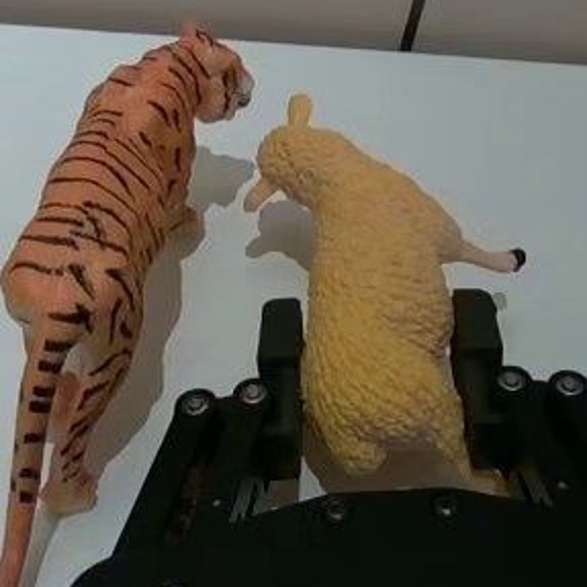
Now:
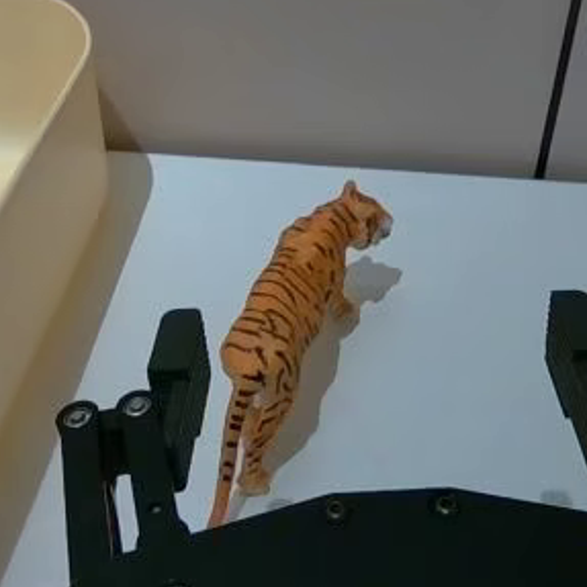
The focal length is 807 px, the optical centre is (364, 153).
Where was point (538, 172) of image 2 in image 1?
[405, 43]
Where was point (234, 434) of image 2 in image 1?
[37, 420]
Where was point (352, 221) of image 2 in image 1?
[202, 75]
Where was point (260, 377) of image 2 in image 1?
[83, 316]
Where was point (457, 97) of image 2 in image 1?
out of view
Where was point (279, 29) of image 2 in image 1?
out of view
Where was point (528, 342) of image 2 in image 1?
hidden
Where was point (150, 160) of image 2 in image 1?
out of view
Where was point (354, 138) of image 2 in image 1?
out of view
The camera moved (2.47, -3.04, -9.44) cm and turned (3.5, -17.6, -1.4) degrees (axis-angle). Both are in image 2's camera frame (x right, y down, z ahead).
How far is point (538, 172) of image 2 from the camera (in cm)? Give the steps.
Same point in image 1: (405, 43)
Lens distortion: small
Without the rotation = (405, 43) rotated by (-3.5, 17.6, 1.4) degrees = (667, 92)
Shift in x = 667 − 538 = 129 px
Pixels from centre = 667 − 364 = 303 px
Depth = (focal length × move right − pixels from centre × move ahead) / shift = (807 × 2.47 − 303 × (-9.44)) / 129 = (1993.29 − (-2860.32)) / 129 = 4853.61 / 129 = 37.6 cm
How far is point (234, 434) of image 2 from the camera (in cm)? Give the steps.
Same point in image 1: (37, 420)
Lens distortion: small
Without the rotation = (37, 420) rotated by (-3.5, 17.6, 1.4) degrees = (291, 450)
Shift in x = 291 − 234 = 57 px
Pixels from centre = 291 − 364 = -73 px
Depth = (focal length × move right − pixels from centre × move ahead) / shift = (807 × 2.47 − (-73) × (-9.44)) / 57 = (1993.29 − 689.12) / 57 = 1304.17 / 57 = 22.9 cm
